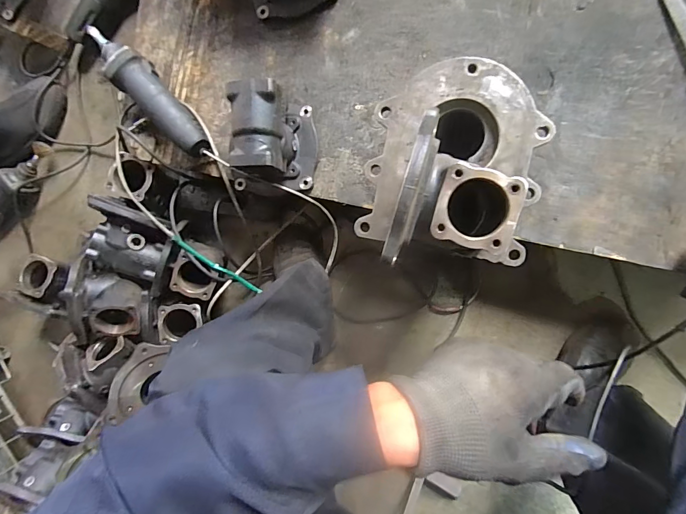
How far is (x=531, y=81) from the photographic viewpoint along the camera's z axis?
57.2cm

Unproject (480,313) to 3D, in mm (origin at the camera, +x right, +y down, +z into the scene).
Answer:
(259, 107, 715)

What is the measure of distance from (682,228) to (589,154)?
16.5 centimetres

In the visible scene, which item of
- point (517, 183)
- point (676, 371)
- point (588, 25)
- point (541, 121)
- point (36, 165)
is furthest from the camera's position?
point (36, 165)

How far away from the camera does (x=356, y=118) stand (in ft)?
2.053

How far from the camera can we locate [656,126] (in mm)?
546

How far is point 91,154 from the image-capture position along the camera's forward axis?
35.49 inches

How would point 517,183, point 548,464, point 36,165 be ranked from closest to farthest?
point 548,464
point 517,183
point 36,165

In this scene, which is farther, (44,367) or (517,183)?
(44,367)

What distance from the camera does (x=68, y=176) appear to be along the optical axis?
92.0 centimetres

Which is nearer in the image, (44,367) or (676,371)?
(676,371)

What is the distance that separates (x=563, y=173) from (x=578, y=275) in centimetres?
23.3

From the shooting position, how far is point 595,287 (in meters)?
0.695

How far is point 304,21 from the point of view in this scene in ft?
2.079

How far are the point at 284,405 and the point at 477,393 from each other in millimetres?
133

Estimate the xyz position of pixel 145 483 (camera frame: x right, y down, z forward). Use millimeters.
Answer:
(-128, 147, 246)

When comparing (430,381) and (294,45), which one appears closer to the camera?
(430,381)

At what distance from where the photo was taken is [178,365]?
334mm

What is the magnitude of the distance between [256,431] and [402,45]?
1.937 ft

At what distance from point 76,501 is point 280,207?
623mm

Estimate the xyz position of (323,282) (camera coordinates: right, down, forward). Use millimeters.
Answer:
(-36, 46, 685)

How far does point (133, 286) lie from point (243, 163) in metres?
0.388

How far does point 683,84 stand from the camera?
0.533 meters
